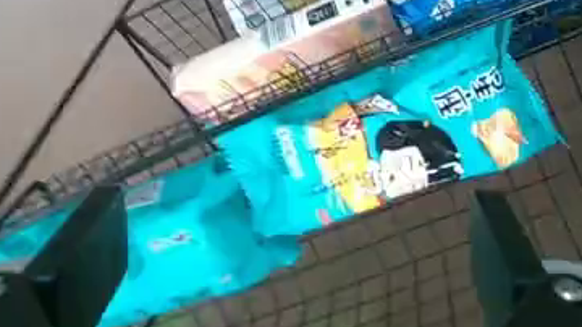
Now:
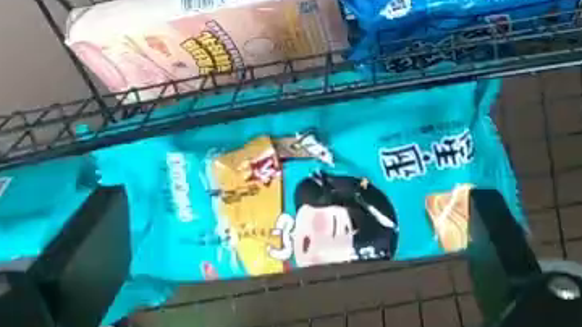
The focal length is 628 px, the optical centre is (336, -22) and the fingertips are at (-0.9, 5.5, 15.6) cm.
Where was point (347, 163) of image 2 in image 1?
[409, 111]
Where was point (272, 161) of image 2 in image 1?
[353, 119]
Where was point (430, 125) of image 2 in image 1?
[465, 69]
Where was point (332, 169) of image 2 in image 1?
[398, 116]
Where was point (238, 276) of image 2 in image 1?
[346, 216]
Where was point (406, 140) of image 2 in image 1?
[450, 84]
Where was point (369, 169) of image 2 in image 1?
[427, 112]
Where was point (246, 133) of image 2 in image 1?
[330, 102]
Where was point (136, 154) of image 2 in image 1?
[252, 134]
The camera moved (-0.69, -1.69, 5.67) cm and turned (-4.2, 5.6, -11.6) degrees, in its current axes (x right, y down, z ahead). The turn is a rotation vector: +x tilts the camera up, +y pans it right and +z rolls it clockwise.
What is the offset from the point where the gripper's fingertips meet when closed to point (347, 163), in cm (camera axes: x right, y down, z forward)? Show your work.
Match in image 1: (409, 111)
Lens distortion: small
Without the rotation = (409, 111) rotated by (4.2, -5.6, 11.6) degrees = (324, 69)
Disparity in y = 69 - 163 = -94 px
Pixels from centre = 69 - (-22) = 91 px
Depth = (focal length · move down - pixels from centre · move ahead) / disparity = (628 · (-1.69) - 91 · 5.67) / (-94) = (-1061.32 - 515.97) / (-94) = -1577.29 / (-94) = 16.8 cm
Right of the camera = (x - centre x) · depth / focal length = (347 - 336) · 16.8 / 628 = 0.3 cm
Down from the camera = (y - centre y) · depth / focal length = (163 - (-22)) · 16.8 / 628 = 4.9 cm
From the fingertips = (right, down, depth) - fingertips = (0.3, 4.9, 16.8) - (-0.9, 5.5, 15.6) = (1.2, -0.6, 1.2) cm
Between the fingers? maybe
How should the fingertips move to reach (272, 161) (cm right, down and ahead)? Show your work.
Match in image 1: (353, 119)
Lens distortion: small
Without the rotation = (353, 119) rotated by (4.2, -5.6, 11.6) degrees = (268, 66)
Disparity in y = 66 - 161 = -95 px
Pixels from centre = 66 - (-22) = 88 px
Depth = (focal length · move down - pixels from centre · move ahead) / disparity = (628 · (-1.69) - 88 · 5.67) / (-95) = (-1061.32 - 498.96) / (-95) = -1560.28 / (-95) = 16.4 cm
Right of the camera = (x - centre x) · depth / focal length = (272 - 336) · 16.4 / 628 = -1.7 cm
Down from the camera = (y - centre y) · depth / focal length = (161 - (-22)) · 16.4 / 628 = 4.8 cm
From the fingertips = (right, down, depth) - fingertips = (-1.7, 4.8, 16.4) - (-0.9, 5.5, 15.6) = (-0.8, -0.7, 0.8) cm
Between the fingers? maybe
